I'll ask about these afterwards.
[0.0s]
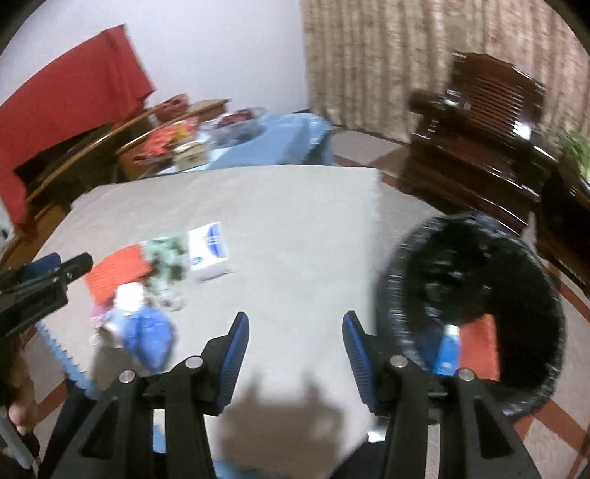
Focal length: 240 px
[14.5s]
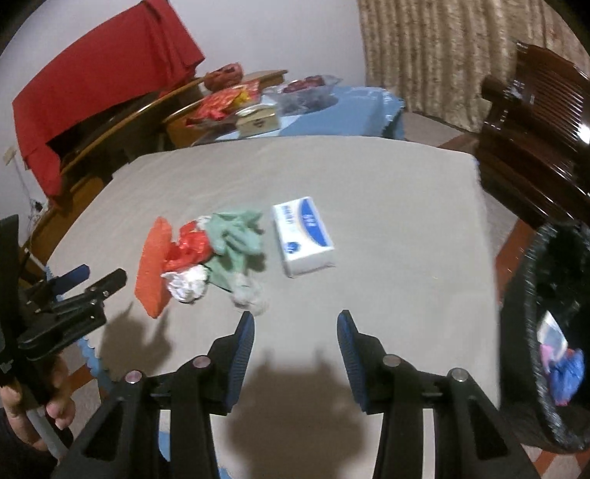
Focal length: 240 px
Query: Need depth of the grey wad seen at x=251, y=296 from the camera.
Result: roughly 9.8 inches
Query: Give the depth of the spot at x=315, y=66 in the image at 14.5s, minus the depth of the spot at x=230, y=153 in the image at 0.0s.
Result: 39.3 inches
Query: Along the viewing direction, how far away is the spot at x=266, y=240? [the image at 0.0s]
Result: roughly 16.1 inches
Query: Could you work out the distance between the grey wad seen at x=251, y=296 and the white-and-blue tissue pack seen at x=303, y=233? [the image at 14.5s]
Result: roughly 3.7 inches
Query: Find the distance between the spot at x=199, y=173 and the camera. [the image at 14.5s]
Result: roughly 21.4 inches
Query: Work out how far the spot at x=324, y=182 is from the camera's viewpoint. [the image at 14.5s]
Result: roughly 15.6 inches
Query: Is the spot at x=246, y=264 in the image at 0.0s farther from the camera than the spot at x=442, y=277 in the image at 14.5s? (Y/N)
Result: Y
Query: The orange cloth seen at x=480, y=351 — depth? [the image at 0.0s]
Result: roughly 10.8 inches
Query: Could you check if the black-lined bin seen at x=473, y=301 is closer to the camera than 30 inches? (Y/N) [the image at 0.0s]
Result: Y
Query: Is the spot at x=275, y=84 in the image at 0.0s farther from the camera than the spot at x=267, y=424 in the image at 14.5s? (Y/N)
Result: Y
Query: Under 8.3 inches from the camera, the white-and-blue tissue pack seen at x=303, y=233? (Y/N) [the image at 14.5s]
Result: N
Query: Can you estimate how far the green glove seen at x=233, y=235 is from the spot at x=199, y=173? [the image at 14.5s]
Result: roughly 13.7 inches
